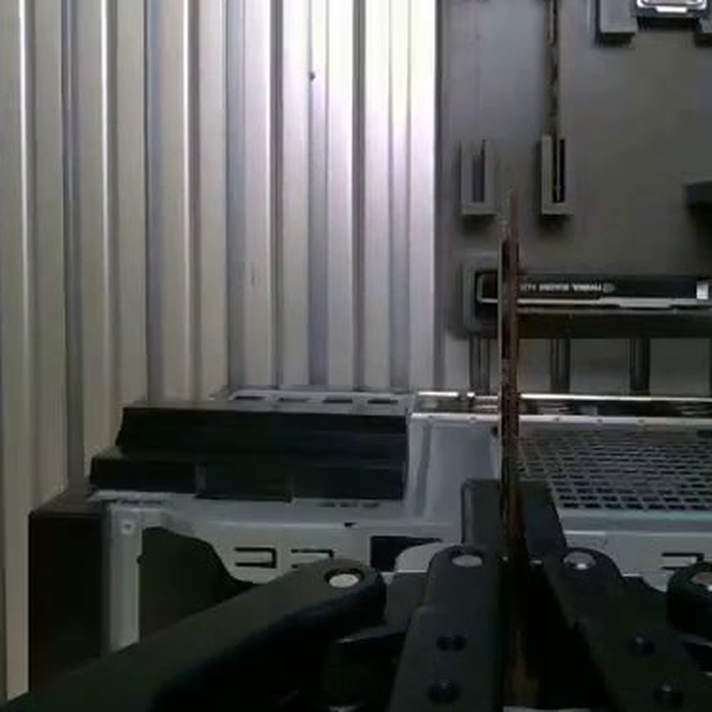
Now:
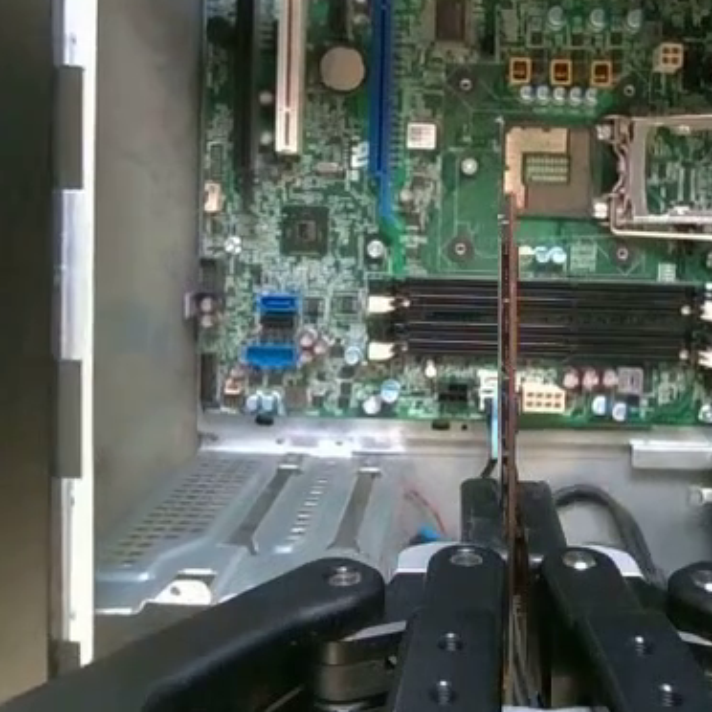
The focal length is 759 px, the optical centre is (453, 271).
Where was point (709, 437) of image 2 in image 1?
out of view
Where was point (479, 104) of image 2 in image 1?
hidden
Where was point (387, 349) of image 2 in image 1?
out of view
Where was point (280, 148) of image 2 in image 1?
hidden
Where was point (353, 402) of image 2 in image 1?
out of view
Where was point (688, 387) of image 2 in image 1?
out of view
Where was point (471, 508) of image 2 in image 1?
on the gripper
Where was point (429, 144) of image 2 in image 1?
hidden
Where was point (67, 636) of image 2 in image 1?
out of view
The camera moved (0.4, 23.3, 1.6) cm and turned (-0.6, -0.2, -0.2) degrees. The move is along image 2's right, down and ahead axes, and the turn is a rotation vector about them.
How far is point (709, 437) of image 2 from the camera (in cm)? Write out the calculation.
Same point in image 1: out of view, so can't triangulate
Depth by eye ≈ 36.7 cm
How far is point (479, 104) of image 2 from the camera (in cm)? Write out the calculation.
Same point in image 1: hidden, so can't triangulate
Depth by eye ≈ 34.9 cm
